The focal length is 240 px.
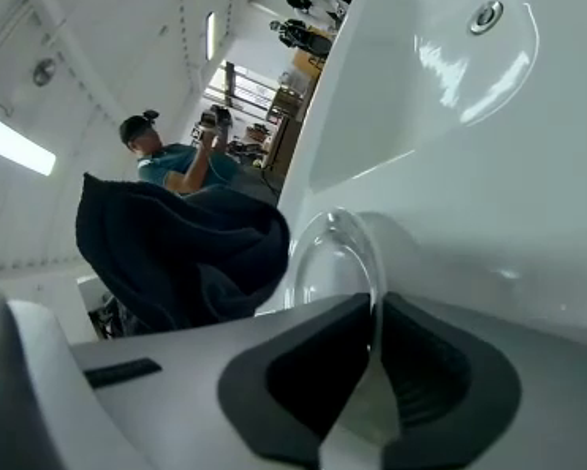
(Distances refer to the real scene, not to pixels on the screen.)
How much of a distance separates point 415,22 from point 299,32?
432.2cm

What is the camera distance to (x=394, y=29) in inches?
14.61

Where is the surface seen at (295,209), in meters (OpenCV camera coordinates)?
(0.002, -0.039, 0.377)

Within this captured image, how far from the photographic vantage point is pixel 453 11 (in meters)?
0.241

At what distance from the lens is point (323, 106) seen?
14.97 inches

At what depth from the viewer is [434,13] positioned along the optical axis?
29.4 centimetres

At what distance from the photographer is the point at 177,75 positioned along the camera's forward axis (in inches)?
147.58

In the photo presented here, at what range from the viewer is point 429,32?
311mm

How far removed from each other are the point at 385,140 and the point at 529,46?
0.258 m

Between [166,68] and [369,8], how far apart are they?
4.269 m

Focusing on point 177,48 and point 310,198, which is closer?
point 310,198

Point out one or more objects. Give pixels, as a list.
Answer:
- clear plate (331, 257)

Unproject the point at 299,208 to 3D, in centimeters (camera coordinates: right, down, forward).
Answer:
(0.9, -4.0, 36.7)

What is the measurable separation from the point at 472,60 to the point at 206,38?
16.060 feet

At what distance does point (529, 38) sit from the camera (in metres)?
0.117

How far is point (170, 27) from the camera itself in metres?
2.719

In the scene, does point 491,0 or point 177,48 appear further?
point 177,48
